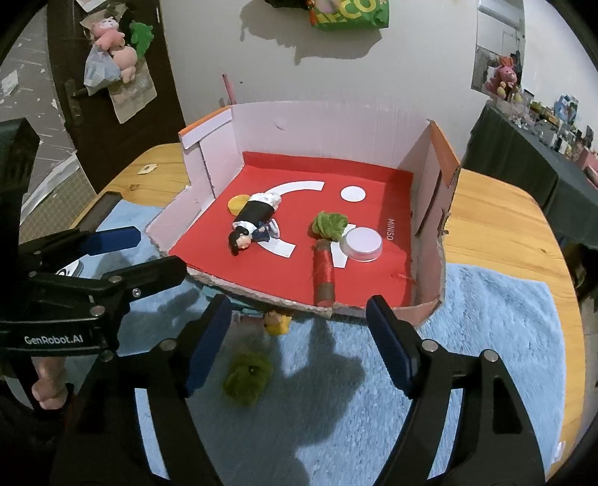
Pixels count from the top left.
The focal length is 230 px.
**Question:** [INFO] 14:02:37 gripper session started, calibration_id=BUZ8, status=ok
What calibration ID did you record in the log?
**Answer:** BUZ8

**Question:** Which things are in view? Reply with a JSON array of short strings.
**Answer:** ["open box with red base", "small doll in black and white", "green fuzzy items", "round pale lid", "blue towel", "wooden table", "black gripper", "plush toys hanging on a door", "mirror"]

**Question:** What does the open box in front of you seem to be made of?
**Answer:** Cardboard

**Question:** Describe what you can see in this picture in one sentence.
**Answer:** A black gripper reaches toward an open cardboard box with a red base holding small toys and a round lid, set on a blue towel over a wooden table.

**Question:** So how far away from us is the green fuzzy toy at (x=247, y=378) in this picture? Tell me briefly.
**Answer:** Roughly 134 millimeters from the viewpoint.

